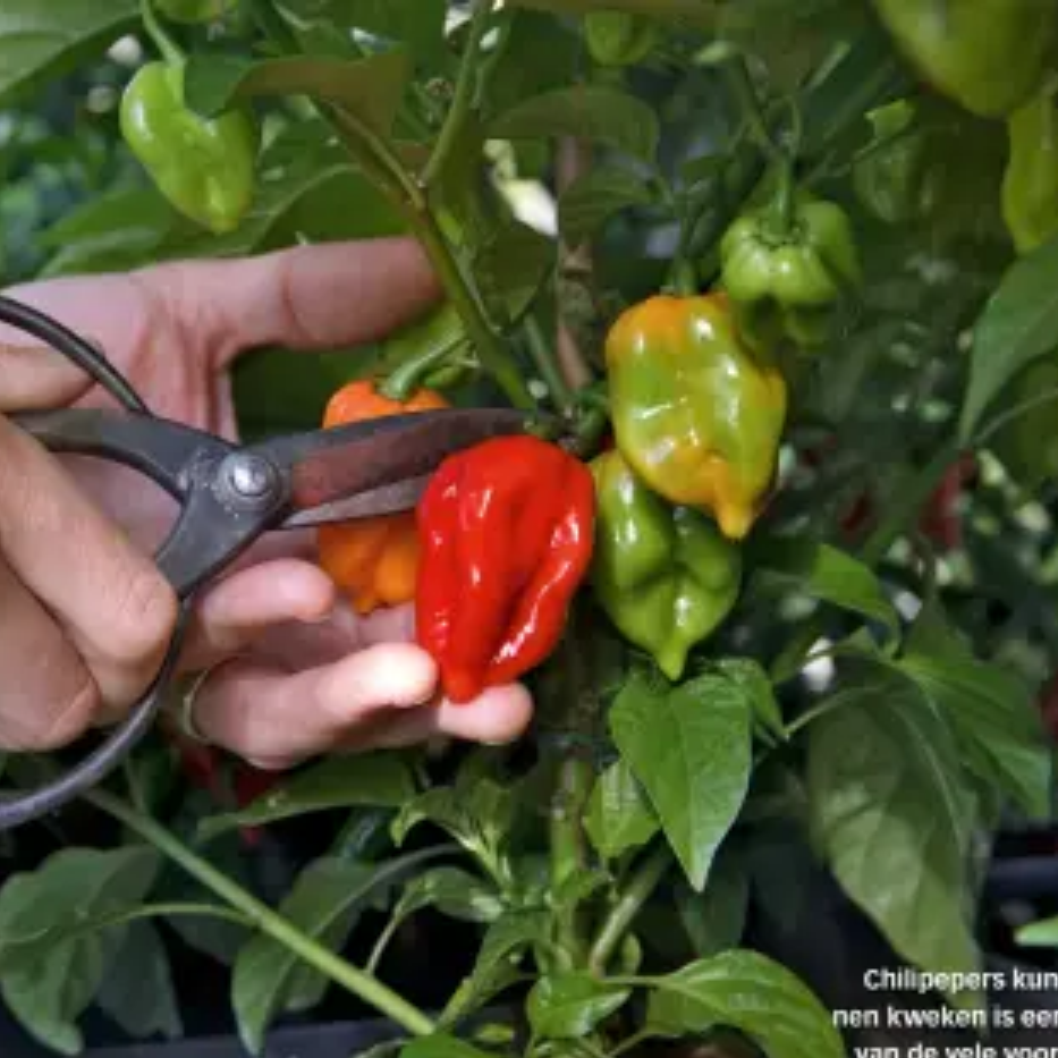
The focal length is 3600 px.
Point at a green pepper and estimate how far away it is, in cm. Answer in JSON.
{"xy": [658, 566], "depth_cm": 66.7}
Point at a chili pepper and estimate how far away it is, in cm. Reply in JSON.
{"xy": [501, 559], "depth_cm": 65.4}
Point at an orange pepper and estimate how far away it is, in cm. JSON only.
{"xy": [375, 539], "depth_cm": 71.2}
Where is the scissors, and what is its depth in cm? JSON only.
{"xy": [188, 549], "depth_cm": 67.5}
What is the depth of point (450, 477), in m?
0.679
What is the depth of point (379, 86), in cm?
62.4
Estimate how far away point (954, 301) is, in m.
0.746
